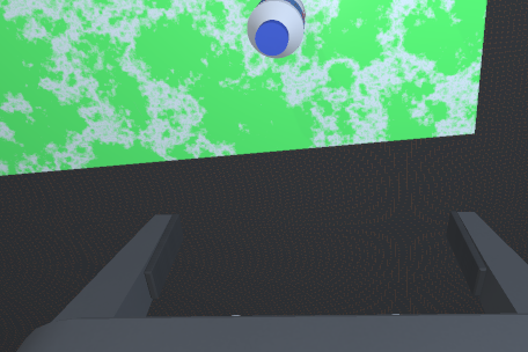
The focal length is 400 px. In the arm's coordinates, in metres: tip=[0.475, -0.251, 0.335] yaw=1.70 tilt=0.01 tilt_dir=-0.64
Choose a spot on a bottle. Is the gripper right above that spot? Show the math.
Bottle: pixel (277, 24)
Going straight down, the gripper lands at: (315, 19)
Gap right in the image ≈ -0.034 m
Gap up in the image ≈ 0.019 m
Image right, in the arm's axes = (cos(yaw), sin(yaw)) = (cos(1.70), sin(1.70)) = (-0.129, 0.992)
Image up, in the arm's axes = (-sin(yaw), cos(yaw)) = (-0.992, -0.129)
Move = gap right * image right + gap up * image up = -0.034 * (-0.129, 0.992) + 0.019 * (-0.992, -0.129) = (-0.014, -0.036) m
Goal = tip + move = (0.475, -0.251) + (-0.014, -0.036) = (0.461, -0.287) m
Length of the move = sqrt((-0.014)^2 + (-0.036)^2) = 0.039 m
Lined up (within 0.02 m)? 0.039 >= 0.02, so no
